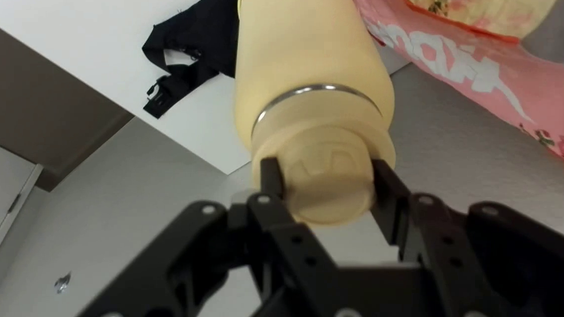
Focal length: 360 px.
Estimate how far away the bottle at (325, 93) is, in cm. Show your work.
Real size ≈ 8.3 cm
Edge pixels: (235, 95), (394, 93)
Size in pixels = √((394 - 235)² + (95 - 93)²) = 159 px
Distance = focal length · real size / size in pixels = 360 · 8.3 / 159 = 18.8 cm
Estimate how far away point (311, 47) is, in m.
0.185
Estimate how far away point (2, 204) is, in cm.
193.6
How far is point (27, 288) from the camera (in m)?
1.443
